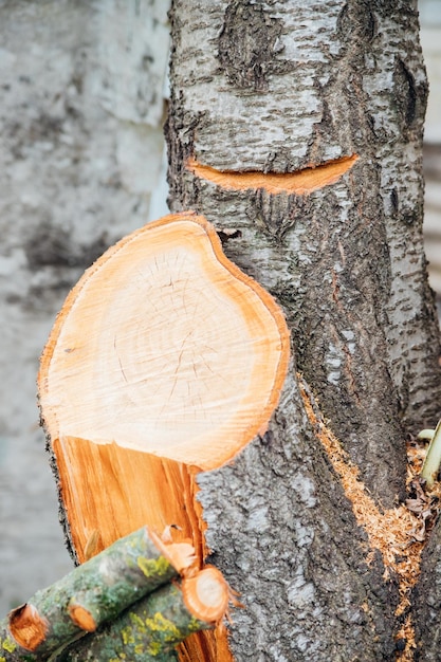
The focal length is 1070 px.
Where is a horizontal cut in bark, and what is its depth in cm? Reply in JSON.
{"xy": [276, 180], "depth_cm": 90.2}
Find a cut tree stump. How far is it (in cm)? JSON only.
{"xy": [155, 384], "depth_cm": 81.9}
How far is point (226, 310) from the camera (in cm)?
83.2
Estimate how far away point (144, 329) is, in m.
0.85
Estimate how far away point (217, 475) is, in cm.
77.2
